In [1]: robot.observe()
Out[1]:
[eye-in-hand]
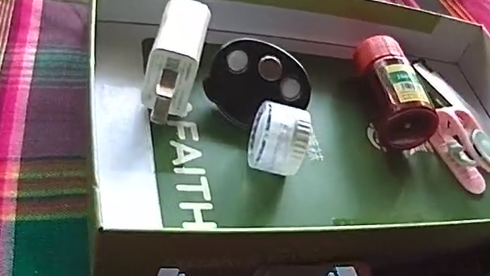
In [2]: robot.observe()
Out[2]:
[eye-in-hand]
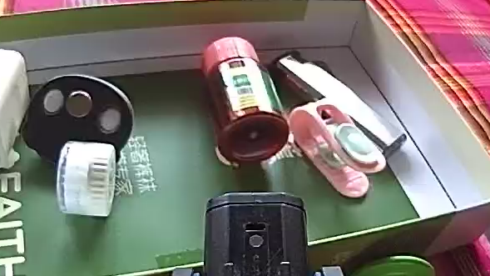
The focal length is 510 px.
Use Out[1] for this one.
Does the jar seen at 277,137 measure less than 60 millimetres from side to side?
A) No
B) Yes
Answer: B) Yes
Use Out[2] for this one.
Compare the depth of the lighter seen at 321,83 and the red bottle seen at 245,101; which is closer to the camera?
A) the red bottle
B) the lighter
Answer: A) the red bottle
